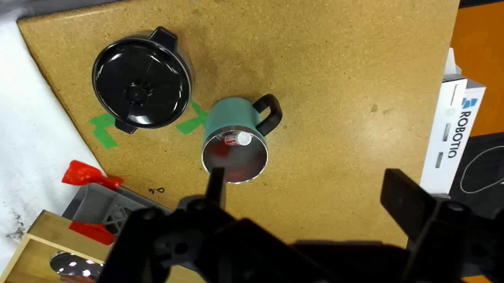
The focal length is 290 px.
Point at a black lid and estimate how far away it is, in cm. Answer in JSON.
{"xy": [140, 73], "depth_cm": 35.7}
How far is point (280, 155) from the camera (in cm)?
52.8
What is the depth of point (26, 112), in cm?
43.7
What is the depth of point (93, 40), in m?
0.401
